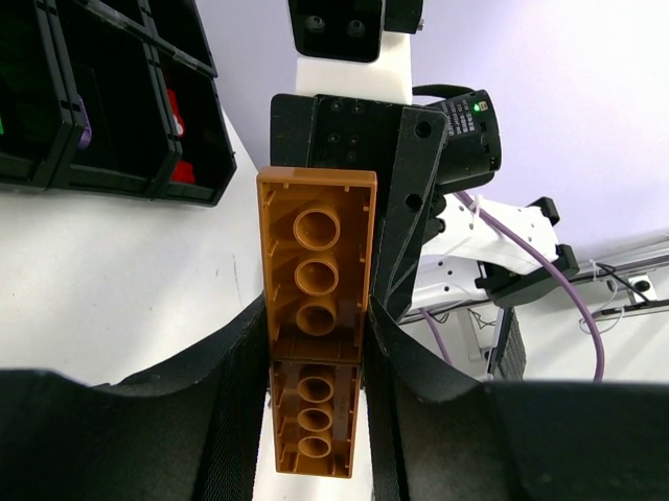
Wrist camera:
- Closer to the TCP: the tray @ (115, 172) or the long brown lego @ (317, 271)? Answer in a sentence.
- The long brown lego, it's closer.
